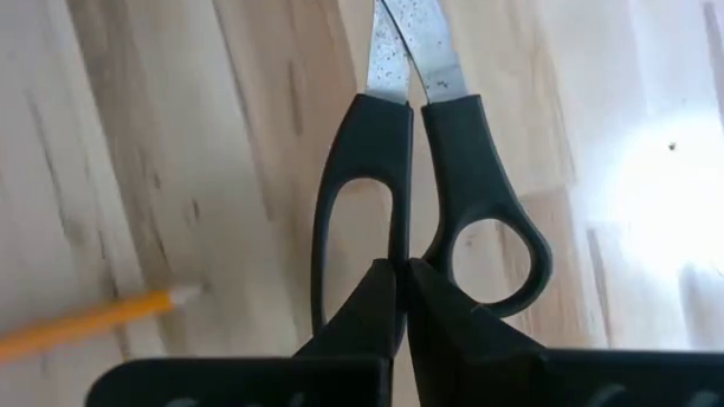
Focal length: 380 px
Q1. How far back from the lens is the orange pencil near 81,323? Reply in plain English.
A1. The orange pencil near 81,323 sits 0.121 meters from the camera.

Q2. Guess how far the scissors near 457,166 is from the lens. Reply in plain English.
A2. The depth of the scissors near 457,166 is 0.104 meters.

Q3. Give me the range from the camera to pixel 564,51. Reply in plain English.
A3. The distance between the camera and pixel 564,51 comes out to 0.165 meters.

